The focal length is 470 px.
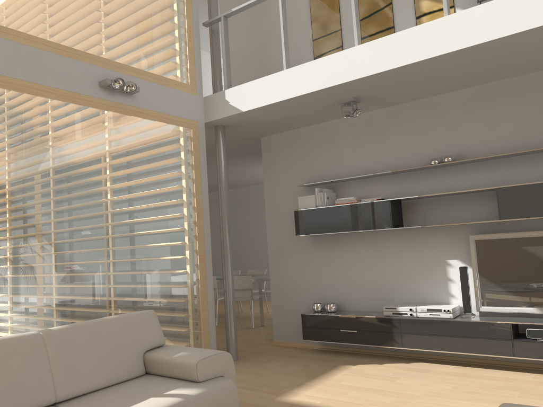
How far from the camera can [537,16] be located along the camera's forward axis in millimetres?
3368

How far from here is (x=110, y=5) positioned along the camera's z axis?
4485 millimetres

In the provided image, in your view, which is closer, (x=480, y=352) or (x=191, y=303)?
(x=480, y=352)

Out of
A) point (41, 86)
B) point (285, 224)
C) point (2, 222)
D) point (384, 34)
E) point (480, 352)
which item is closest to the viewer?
point (2, 222)

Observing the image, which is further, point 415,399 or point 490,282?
point 490,282

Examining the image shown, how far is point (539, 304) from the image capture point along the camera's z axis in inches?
165

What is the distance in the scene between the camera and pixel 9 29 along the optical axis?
12.1 feet

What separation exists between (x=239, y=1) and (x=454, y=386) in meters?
5.45

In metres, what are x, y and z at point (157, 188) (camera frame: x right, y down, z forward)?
(-1.14, -0.15, 4.71)

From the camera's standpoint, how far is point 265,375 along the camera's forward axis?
15.1ft

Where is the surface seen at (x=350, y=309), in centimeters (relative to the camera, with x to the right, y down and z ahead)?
(90, 121, 540)

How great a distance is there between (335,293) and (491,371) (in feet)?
5.96

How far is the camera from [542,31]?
345 cm

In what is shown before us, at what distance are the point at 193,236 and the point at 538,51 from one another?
3.61 meters

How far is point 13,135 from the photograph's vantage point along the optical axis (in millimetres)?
3632

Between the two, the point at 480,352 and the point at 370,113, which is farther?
the point at 370,113

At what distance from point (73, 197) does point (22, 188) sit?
0.42 m

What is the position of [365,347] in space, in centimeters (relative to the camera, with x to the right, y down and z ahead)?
(105, 162, 527)

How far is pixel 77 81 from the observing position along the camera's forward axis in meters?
4.11

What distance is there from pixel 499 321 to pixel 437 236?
3.32 ft

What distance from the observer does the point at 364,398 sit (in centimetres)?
377

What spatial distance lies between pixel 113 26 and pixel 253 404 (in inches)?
144

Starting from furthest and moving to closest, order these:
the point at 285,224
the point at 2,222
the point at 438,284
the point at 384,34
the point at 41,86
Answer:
the point at 285,224
the point at 384,34
the point at 438,284
the point at 41,86
the point at 2,222
